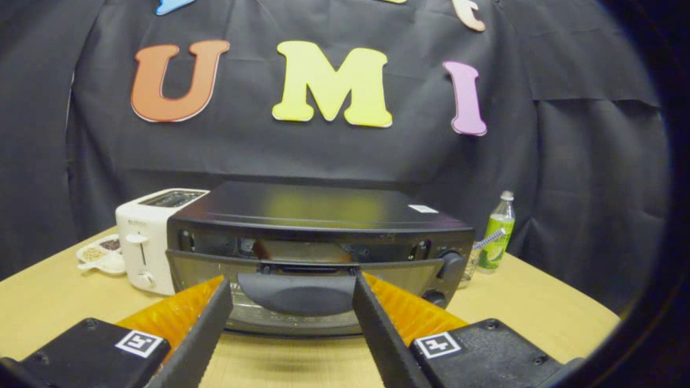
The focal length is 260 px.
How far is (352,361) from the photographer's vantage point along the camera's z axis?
245 millimetres

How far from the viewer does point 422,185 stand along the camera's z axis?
0.76 m

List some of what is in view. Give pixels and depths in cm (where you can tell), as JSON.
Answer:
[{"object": "toaster oven", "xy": [321, 217], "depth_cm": 25.3}, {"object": "white toaster", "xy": [148, 241], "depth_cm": 28.6}, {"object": "green bottle", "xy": [493, 255], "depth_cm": 48.5}, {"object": "counter", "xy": [20, 320]}, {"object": "small dish", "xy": [101, 254], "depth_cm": 33.2}]

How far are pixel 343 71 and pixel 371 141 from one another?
26.2 centimetres

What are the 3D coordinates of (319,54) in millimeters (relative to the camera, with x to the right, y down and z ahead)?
(-58, -490, 691)

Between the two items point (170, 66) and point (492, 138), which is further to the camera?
point (492, 138)

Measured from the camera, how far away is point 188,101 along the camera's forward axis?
594mm

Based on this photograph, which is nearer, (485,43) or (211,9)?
(211,9)

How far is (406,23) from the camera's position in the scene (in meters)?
0.76

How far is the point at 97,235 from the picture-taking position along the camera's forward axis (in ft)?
1.30

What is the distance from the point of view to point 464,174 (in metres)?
0.80

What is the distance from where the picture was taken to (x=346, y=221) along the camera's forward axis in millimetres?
249

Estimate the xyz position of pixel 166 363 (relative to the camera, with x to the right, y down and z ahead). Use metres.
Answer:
(-0.056, 0.069, 0.054)

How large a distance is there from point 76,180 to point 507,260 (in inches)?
52.46

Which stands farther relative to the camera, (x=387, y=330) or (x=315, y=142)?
(x=315, y=142)

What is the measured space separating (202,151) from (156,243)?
0.41 metres

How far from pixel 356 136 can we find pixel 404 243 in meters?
0.52

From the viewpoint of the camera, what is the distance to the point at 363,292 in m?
0.13
